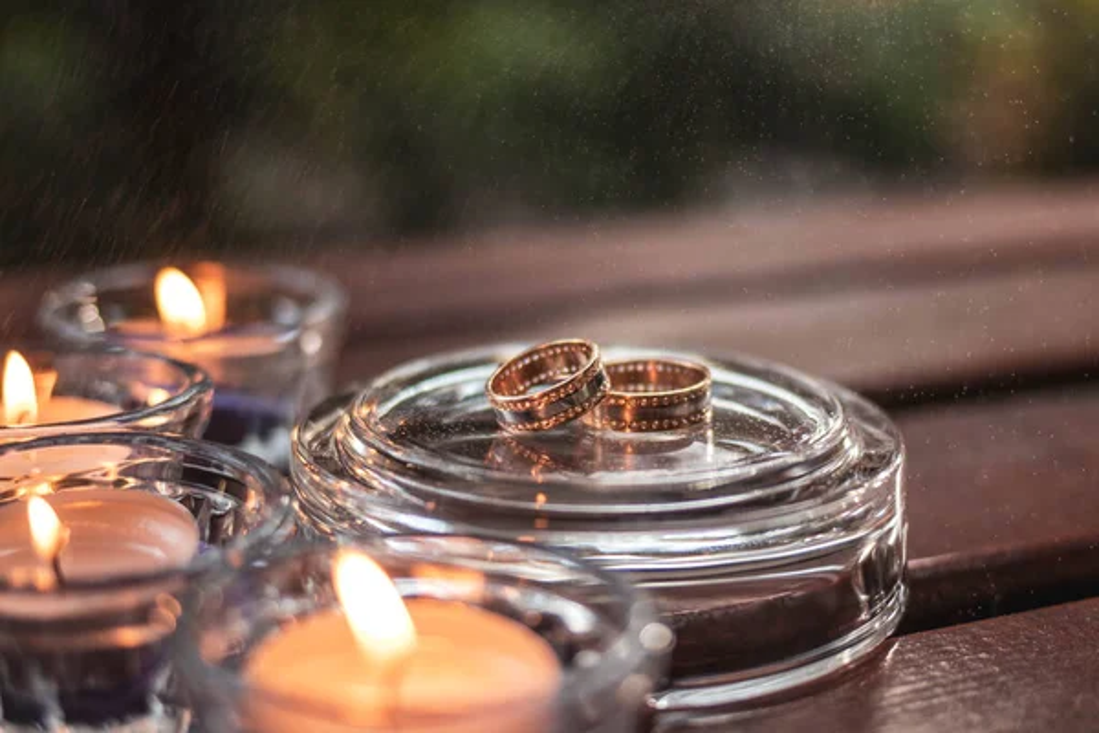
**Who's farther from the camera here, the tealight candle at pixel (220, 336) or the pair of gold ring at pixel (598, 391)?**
That would be the tealight candle.

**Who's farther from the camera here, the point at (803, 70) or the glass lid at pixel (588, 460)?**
That would be the point at (803, 70).

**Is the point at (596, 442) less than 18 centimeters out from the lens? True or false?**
false

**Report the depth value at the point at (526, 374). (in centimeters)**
41.0 centimeters from the camera.

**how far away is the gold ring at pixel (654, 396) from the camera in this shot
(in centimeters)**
It's about 38.3 centimeters away.

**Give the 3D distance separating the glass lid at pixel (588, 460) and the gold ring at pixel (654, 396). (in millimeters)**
They're about 19 millimeters apart.

